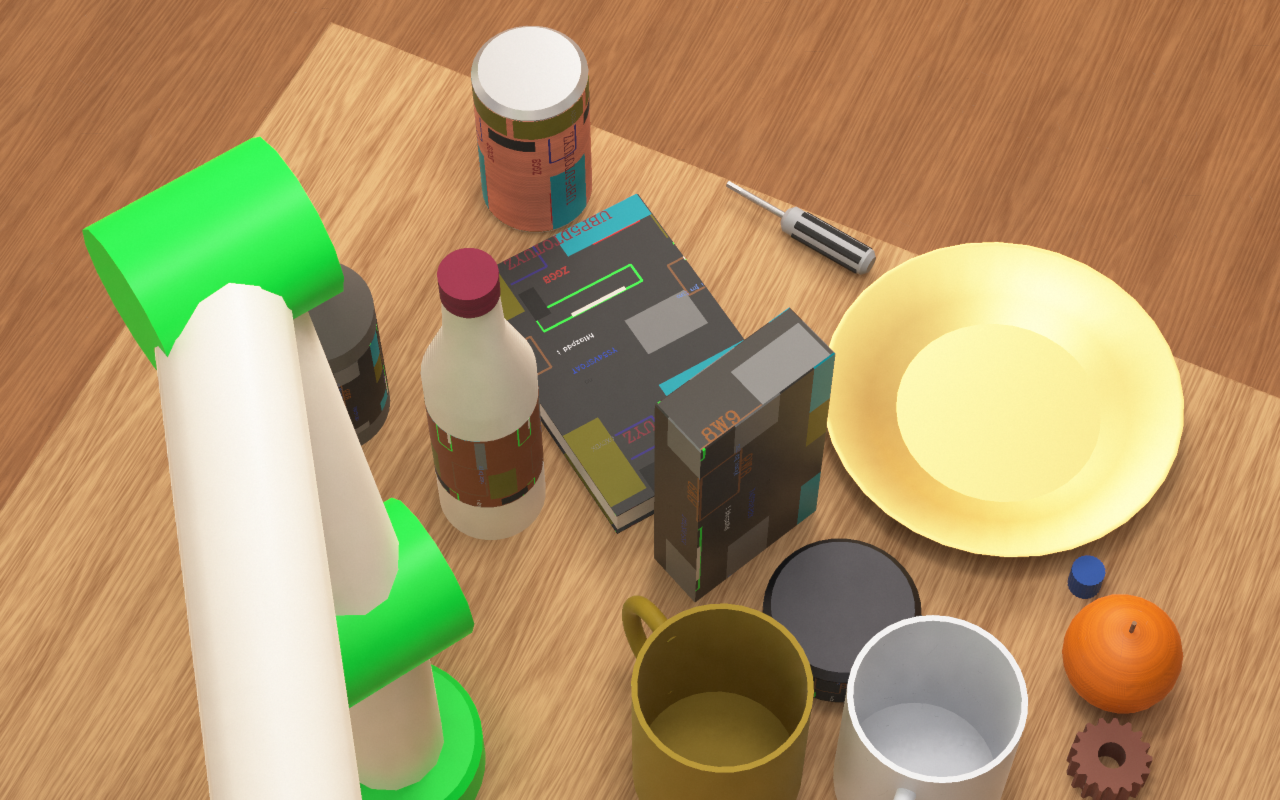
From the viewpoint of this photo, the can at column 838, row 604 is 1.39 metres away.
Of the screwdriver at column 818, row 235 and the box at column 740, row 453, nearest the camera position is the box.
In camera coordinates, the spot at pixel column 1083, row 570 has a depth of 1.42 metres.
